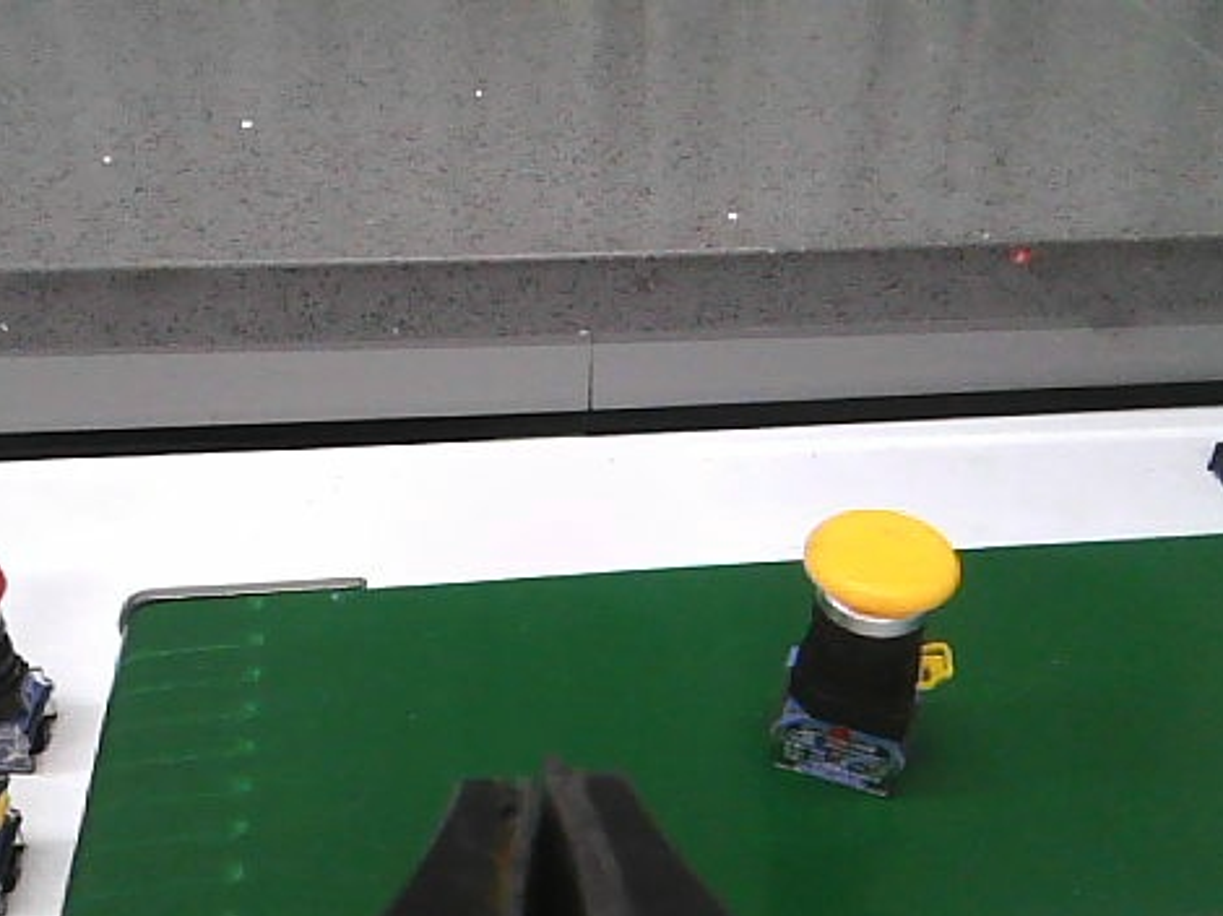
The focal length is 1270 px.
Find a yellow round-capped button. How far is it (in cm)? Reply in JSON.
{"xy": [886, 565], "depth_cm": 32.1}
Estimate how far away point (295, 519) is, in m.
0.560
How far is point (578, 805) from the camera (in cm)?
10.9
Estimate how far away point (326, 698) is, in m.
0.383
